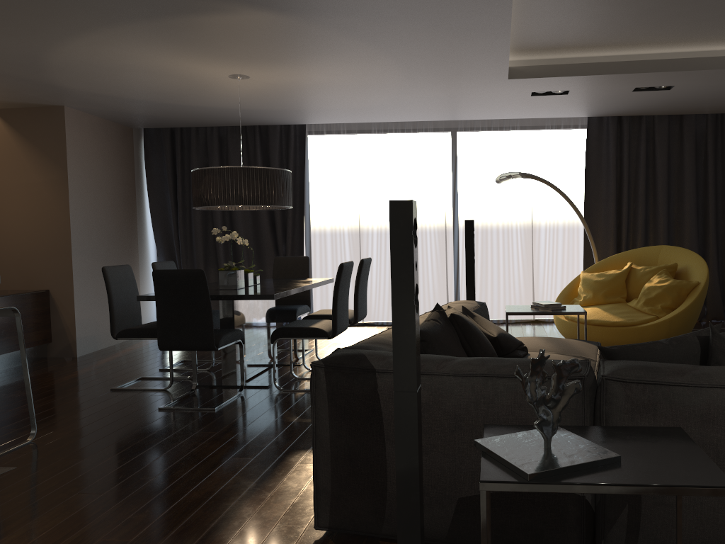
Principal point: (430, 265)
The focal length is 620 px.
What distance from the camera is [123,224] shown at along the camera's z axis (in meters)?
7.21

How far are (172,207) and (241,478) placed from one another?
18.1 ft

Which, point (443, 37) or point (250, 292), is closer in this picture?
point (443, 37)

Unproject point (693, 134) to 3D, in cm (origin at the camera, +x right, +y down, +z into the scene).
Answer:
(312, -155, 740)

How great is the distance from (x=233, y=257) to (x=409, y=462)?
6.42 m

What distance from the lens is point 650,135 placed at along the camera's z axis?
753 centimetres

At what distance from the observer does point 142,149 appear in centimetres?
770

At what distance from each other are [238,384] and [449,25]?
122 inches

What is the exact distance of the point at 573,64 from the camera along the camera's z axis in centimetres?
538

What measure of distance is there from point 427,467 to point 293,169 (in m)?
6.04

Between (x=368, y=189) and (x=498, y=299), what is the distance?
85.0 inches

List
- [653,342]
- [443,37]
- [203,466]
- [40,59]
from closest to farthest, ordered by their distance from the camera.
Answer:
1. [653,342]
2. [203,466]
3. [443,37]
4. [40,59]

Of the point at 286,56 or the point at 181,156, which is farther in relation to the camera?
the point at 181,156

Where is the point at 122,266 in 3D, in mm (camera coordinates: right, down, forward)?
(-2509, 7, 5060)

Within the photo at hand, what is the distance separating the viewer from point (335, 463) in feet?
7.71

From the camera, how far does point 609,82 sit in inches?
222

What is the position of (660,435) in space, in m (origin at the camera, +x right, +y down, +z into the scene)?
(0.67, 0.50, 1.82)

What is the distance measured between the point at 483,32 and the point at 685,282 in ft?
9.32

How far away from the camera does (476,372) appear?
224 centimetres

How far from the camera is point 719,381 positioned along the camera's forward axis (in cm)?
202

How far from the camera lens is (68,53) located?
443cm

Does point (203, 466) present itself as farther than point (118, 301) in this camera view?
No

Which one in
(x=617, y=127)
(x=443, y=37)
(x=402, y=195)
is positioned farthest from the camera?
(x=402, y=195)
